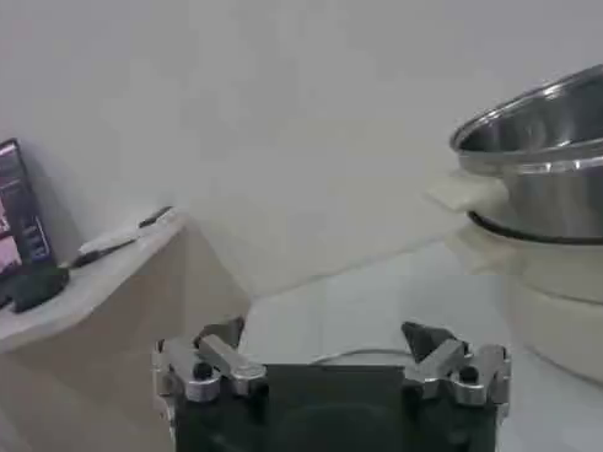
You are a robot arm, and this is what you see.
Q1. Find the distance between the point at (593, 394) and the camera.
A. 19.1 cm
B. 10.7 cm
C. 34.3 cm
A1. C

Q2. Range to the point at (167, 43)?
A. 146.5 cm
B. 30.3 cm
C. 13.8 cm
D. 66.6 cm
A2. D

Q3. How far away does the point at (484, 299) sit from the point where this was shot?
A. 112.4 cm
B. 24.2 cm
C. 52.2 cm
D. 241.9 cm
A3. C

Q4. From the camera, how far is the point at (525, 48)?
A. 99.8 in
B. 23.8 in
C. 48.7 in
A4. B

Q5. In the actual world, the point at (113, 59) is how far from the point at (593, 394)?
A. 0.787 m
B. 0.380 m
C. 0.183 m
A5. A

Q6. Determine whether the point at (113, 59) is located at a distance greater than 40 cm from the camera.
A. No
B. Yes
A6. B

